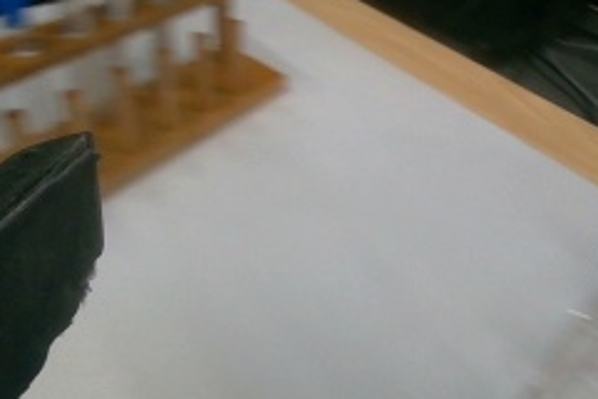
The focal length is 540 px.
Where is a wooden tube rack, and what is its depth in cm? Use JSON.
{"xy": [160, 112], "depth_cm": 36.3}
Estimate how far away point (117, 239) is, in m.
0.30
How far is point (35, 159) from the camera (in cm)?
7.7
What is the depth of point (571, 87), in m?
1.63
